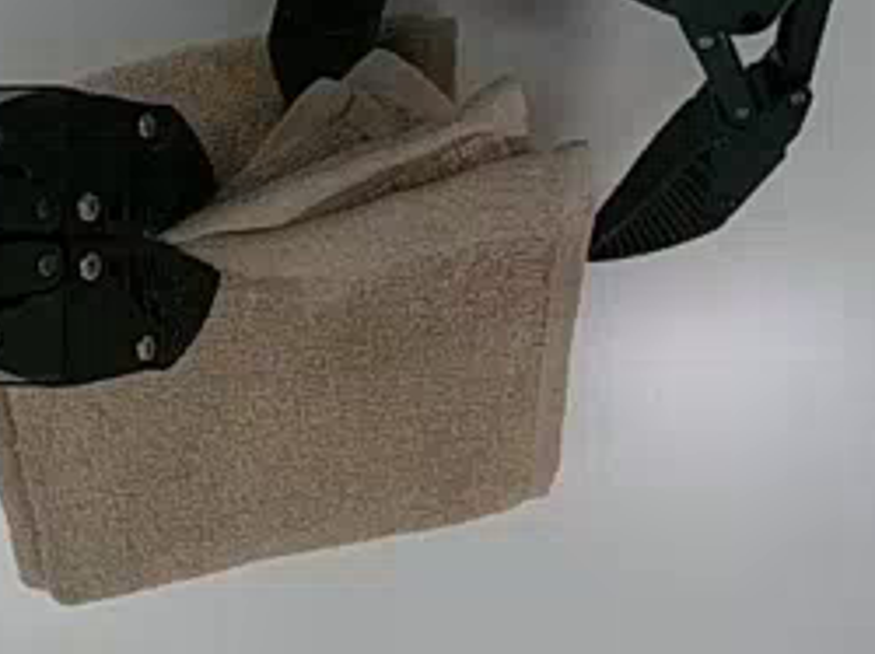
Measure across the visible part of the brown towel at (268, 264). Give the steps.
Actual size ≈ 17.4 cm
Edge pixels: (222, 47), (328, 543)
Size in pixels = √((328 - 222)² + (543 - 47)²) = 507 px
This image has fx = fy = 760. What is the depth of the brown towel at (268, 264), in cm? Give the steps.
Distance = focal length · actual size / size in pixels = 760 · 17.4 / 507 = 26.1 cm
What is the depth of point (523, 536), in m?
0.369
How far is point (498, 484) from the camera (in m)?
0.280
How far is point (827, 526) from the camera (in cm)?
42.3
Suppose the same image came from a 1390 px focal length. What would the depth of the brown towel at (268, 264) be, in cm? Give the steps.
Distance = focal length · actual size / size in pixels = 1390 · 17.4 / 507 = 47.7 cm
